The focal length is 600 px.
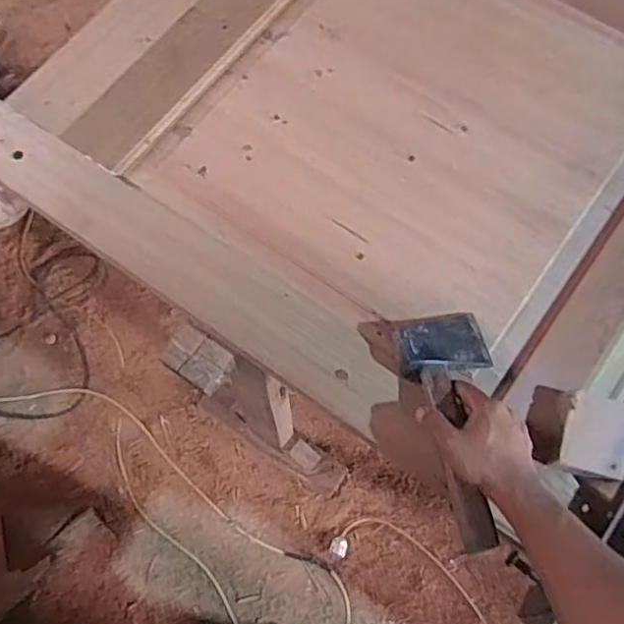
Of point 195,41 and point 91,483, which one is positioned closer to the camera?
point 195,41

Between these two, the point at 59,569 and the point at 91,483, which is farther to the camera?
the point at 91,483

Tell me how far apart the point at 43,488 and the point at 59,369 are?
1.061ft

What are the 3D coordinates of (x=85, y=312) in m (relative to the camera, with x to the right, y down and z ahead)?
(-0.600, 0.011, 1.596)

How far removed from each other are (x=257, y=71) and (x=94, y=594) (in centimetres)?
107.6

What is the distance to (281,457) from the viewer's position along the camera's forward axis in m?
1.385

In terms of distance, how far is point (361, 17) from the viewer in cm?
91.5

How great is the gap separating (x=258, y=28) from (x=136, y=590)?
1.125 metres

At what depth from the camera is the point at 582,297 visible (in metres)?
0.743

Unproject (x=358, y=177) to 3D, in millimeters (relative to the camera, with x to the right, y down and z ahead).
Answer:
(62, -173, 822)

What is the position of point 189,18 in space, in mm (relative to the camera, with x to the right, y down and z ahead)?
(-172, -403, 894)

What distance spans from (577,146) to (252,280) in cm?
47.5

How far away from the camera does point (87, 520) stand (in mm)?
1322

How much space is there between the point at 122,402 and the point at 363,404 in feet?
3.263

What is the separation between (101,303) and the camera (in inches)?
62.77

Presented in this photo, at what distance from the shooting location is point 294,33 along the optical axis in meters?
0.908

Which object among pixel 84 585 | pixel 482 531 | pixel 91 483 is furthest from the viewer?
pixel 91 483

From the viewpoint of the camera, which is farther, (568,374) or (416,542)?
(416,542)

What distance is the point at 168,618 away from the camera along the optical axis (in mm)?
1247

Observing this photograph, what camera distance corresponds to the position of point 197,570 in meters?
1.309

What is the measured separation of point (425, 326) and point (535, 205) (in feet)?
0.806

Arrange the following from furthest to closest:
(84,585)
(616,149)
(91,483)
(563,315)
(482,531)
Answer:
(91,483) → (84,585) → (616,149) → (563,315) → (482,531)

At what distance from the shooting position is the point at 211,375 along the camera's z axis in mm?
746
